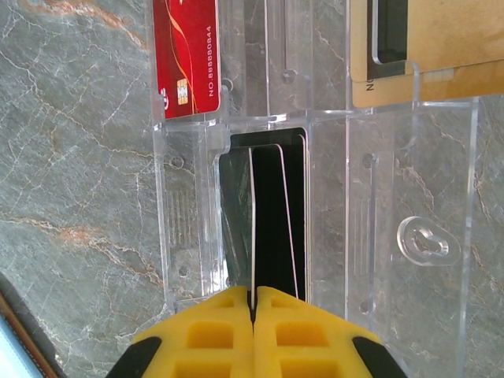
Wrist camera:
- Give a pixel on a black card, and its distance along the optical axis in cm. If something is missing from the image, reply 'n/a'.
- (276, 213), 10.3 cm
